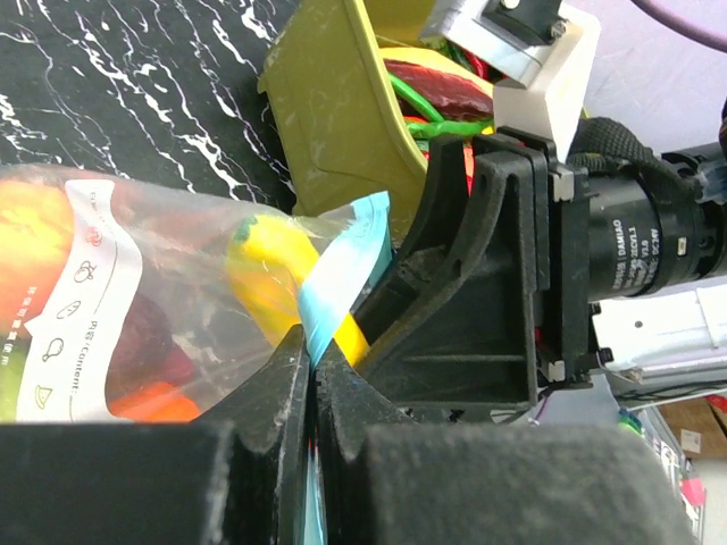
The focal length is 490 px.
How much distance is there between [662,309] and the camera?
0.465m

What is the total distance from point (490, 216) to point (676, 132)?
600 mm

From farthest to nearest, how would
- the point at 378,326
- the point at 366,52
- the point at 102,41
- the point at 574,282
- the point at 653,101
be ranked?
the point at 653,101, the point at 102,41, the point at 366,52, the point at 378,326, the point at 574,282

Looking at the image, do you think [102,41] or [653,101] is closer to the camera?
[102,41]

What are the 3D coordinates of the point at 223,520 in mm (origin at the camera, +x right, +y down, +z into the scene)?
(-11, 19, 36)

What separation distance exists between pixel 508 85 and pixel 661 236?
82mm

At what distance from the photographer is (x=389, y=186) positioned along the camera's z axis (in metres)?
0.386

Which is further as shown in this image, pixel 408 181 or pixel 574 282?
pixel 408 181

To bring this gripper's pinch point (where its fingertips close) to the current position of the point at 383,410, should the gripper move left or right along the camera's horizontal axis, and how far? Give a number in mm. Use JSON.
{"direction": "right", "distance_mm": 19}

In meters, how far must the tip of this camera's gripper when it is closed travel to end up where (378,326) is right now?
0.096

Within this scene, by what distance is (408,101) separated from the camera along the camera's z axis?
569 mm

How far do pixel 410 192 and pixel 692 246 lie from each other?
210 mm

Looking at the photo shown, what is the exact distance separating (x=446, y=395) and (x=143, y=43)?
1.351 feet

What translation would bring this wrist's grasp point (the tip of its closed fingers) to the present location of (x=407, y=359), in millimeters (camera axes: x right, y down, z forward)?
(33, 15, 55)

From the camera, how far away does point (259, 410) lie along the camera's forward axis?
8.2cm

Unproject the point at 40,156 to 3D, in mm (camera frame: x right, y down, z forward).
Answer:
(-236, -85, 336)

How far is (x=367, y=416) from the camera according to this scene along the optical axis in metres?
0.082

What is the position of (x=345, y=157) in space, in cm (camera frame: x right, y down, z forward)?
(-1.5, -9.4, 40.3)

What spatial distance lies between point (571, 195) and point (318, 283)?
9.9 centimetres

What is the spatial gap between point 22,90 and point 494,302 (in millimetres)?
369

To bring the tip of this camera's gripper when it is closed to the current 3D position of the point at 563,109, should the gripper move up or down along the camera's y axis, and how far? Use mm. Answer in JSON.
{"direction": "up", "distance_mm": 78}

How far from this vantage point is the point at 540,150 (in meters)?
0.185

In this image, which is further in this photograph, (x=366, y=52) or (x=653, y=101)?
(x=653, y=101)

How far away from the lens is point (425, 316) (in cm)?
19.4

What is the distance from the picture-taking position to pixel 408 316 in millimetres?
200

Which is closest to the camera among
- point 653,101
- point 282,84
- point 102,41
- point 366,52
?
point 366,52

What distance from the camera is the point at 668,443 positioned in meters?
0.861
